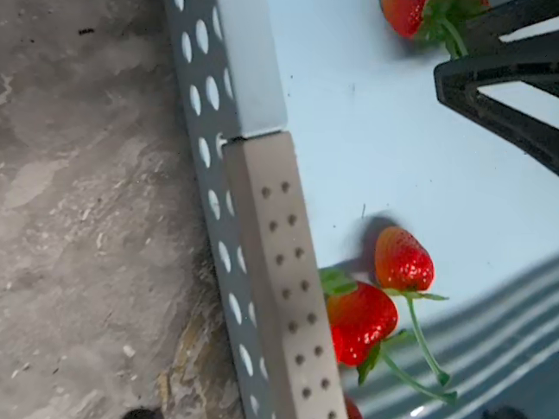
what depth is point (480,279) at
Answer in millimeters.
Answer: About 252 mm
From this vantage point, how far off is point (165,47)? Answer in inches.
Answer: About 7.5 in
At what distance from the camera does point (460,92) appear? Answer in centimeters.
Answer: About 19.7 cm
